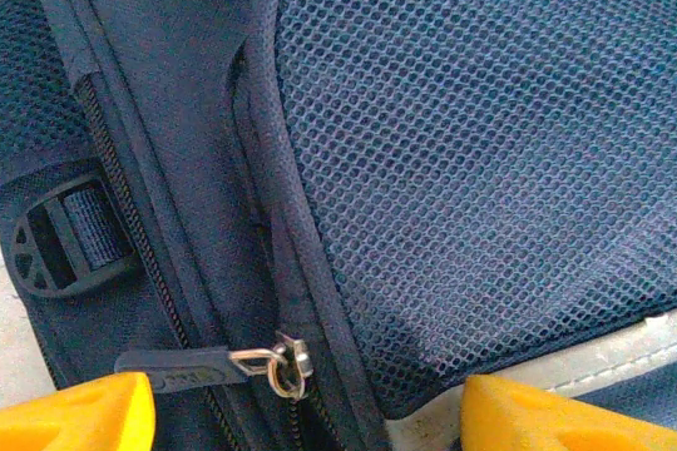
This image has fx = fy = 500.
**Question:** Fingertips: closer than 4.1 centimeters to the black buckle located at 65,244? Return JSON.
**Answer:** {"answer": false}

